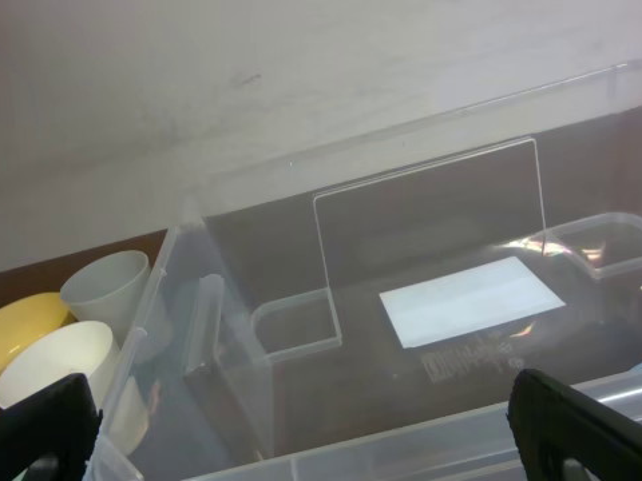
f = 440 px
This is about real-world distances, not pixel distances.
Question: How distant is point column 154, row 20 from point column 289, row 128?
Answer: 8.2 in

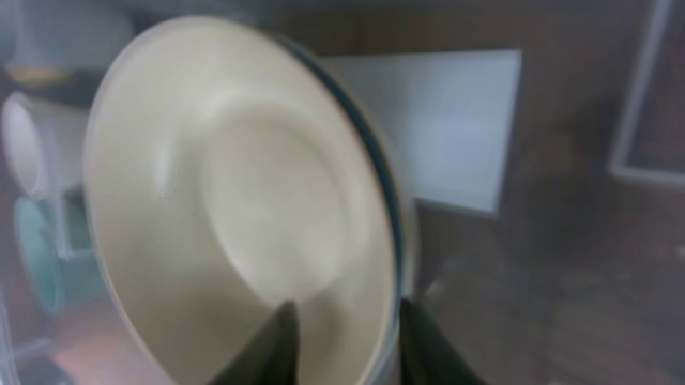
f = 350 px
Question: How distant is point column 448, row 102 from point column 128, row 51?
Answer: 6.3 in

